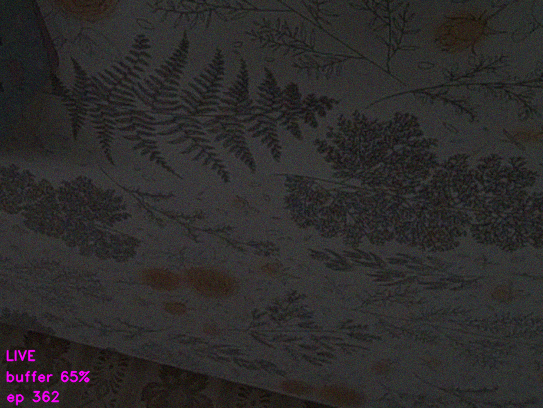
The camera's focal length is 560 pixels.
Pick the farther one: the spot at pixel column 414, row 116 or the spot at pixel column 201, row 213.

The spot at pixel column 201, row 213.

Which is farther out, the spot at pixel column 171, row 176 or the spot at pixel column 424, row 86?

The spot at pixel column 171, row 176.

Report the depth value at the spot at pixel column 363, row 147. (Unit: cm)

Roughly 30.4 cm.

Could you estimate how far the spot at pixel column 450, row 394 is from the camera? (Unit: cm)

Roughly 48.3 cm.

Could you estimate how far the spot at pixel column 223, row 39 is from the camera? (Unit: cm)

Roughly 26.6 cm.

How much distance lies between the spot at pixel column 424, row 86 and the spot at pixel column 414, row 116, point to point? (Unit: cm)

Roughly 1.8 cm.

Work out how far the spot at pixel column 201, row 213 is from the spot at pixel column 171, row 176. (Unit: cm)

Roughly 3.6 cm.

